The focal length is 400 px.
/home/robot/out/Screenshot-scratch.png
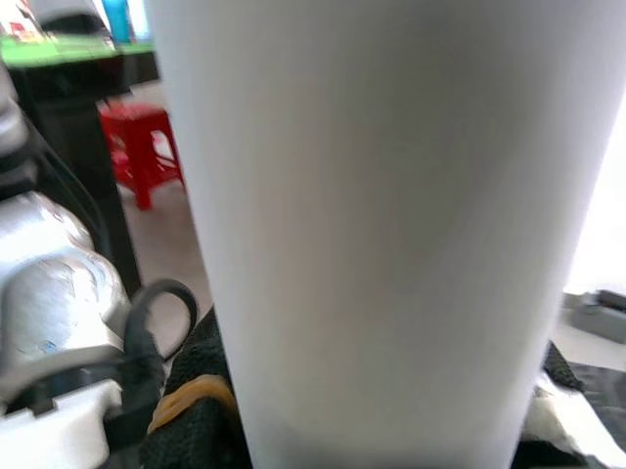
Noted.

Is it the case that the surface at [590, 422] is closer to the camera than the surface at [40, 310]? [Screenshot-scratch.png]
Yes
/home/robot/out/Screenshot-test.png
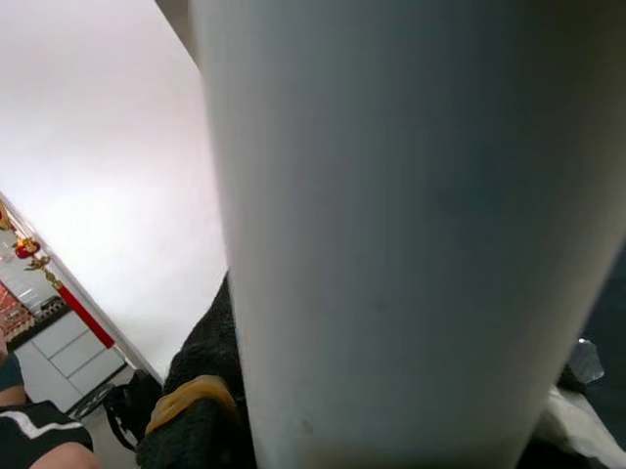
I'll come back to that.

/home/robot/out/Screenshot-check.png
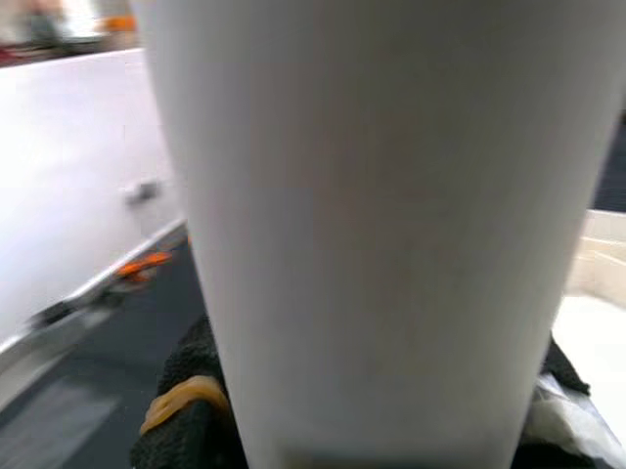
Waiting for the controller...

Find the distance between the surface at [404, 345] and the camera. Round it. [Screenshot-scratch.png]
About 5cm
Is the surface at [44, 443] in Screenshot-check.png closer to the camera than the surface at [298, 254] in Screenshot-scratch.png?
No
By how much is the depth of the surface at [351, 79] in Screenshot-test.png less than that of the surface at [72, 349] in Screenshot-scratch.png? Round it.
14cm
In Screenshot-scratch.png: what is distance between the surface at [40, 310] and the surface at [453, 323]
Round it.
About 22cm
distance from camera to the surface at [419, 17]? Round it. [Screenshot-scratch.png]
About 4cm
